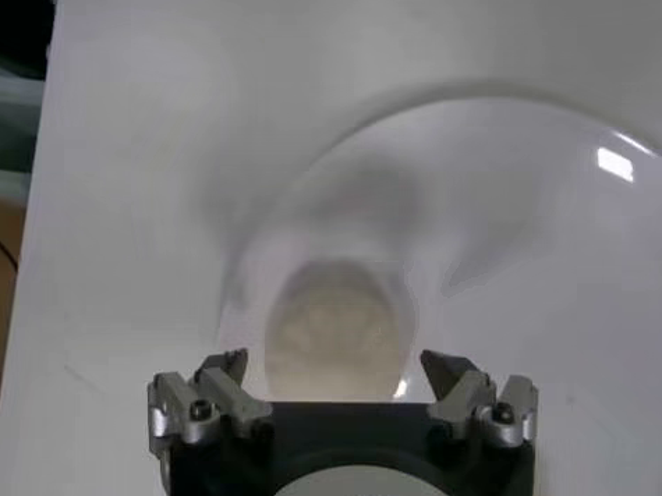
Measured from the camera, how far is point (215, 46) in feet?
0.97

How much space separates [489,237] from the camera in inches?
11.25

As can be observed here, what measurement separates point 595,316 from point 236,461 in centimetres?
24.4

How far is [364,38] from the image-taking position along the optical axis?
29.7 cm

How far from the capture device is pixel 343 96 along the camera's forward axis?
11.59 inches

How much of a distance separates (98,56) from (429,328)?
27.7 centimetres

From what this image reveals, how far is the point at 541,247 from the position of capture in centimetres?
28.7

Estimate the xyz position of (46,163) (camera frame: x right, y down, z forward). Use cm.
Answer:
(-18.4, -5.5, 28.8)

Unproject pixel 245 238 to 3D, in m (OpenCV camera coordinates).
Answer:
(-0.054, -0.006, 0.287)

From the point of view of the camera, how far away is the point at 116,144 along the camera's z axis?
0.29 m

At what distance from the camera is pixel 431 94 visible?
0.30 m

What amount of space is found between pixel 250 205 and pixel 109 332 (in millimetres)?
119

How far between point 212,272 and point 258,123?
0.10 metres

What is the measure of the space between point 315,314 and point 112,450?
6.03 inches

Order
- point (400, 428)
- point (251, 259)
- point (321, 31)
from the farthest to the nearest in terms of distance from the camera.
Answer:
point (321, 31)
point (251, 259)
point (400, 428)

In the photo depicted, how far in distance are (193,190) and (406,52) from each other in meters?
0.16

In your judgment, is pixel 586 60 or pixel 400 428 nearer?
pixel 400 428

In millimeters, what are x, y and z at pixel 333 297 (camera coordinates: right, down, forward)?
(1, 30, 279)

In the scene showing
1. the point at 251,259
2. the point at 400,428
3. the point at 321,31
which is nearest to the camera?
the point at 400,428

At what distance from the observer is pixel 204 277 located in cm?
28.5

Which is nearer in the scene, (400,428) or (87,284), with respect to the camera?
(400,428)

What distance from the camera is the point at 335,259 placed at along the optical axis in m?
0.28
